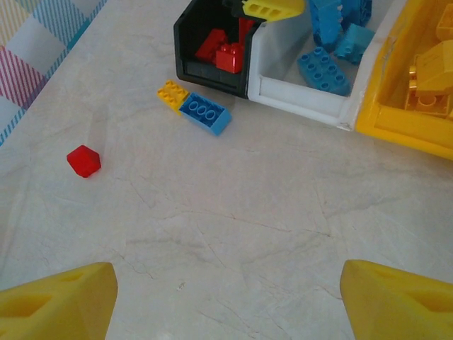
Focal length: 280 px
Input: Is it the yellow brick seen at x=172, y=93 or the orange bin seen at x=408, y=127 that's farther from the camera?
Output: the yellow brick
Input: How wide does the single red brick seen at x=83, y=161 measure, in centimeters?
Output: 4.1 cm
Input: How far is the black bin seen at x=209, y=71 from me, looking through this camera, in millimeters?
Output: 347 mm
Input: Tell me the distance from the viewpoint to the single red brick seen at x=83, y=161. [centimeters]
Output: 40.4 cm
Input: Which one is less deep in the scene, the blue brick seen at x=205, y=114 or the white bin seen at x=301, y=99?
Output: the white bin
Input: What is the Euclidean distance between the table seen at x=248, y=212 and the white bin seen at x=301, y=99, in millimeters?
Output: 128 mm
